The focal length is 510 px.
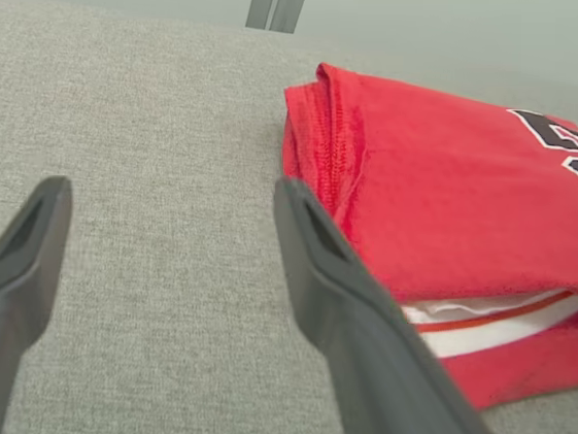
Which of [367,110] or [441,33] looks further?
[441,33]

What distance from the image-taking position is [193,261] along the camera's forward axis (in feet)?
0.742

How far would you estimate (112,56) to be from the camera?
1.108ft

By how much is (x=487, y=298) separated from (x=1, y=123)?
253 millimetres

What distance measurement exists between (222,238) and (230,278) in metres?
0.023

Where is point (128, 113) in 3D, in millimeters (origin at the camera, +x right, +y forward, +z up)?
(-95, 288, 62)

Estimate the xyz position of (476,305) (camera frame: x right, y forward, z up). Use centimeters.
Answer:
(7.4, 23.4, -3.5)

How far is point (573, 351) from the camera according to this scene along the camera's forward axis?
24.9 centimetres

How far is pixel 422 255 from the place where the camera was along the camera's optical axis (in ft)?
0.766

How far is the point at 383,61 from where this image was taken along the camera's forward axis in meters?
0.463

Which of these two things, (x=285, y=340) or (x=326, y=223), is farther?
(x=285, y=340)

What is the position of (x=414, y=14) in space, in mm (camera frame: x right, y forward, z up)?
(192, 818, 314)

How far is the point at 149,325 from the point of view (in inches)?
7.86

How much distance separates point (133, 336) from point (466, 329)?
0.443 ft

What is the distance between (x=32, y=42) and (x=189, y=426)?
28.9cm

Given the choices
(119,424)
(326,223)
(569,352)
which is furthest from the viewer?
(569,352)

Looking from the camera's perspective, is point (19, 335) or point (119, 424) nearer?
point (19, 335)

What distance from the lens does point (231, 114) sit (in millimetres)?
318

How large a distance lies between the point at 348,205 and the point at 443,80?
10.11 inches

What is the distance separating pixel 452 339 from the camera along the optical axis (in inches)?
8.96

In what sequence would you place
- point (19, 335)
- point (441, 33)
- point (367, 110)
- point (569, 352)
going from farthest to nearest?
point (441, 33), point (367, 110), point (569, 352), point (19, 335)

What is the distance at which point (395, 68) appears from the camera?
45.5cm

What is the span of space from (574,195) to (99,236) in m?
0.225
